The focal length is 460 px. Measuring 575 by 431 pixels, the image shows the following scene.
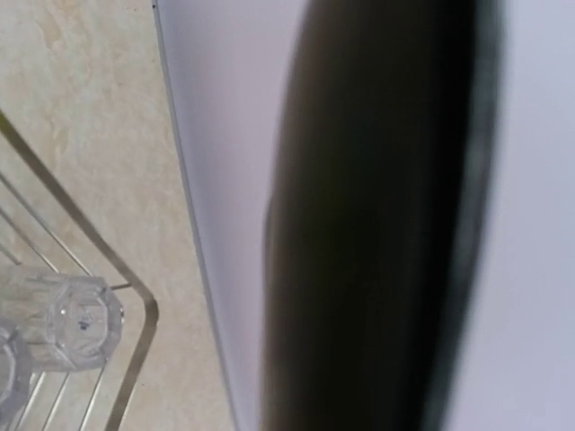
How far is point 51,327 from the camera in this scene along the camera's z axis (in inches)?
10.35

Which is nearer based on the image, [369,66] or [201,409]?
[369,66]

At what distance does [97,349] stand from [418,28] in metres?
0.27

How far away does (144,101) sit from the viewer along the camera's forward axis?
0.55m

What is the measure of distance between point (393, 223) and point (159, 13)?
1.896 feet

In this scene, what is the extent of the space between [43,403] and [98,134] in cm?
27.6

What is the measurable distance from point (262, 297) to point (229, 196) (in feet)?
0.51

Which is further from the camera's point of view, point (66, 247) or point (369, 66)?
point (66, 247)

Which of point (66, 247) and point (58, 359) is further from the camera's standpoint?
point (66, 247)

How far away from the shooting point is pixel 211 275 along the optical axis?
26.39 inches

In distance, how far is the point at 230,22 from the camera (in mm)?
582

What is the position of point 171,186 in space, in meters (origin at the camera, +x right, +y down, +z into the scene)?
(-0.146, -0.038, 0.588)

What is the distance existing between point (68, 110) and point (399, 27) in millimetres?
381

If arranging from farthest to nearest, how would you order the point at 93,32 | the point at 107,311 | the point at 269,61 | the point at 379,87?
1. the point at 269,61
2. the point at 93,32
3. the point at 107,311
4. the point at 379,87

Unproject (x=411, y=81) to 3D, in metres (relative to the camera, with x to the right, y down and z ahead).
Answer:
(0.043, -0.045, 0.147)

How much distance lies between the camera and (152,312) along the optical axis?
36.0cm

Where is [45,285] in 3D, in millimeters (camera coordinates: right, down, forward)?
(-156, 46, 278)

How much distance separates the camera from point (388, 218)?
0.491 ft

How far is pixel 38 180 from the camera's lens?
0.39 meters

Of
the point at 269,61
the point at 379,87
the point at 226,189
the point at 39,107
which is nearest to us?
the point at 379,87

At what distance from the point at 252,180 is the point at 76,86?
26.5 cm

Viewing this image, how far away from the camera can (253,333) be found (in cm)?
67.7

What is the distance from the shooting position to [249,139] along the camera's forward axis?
611mm
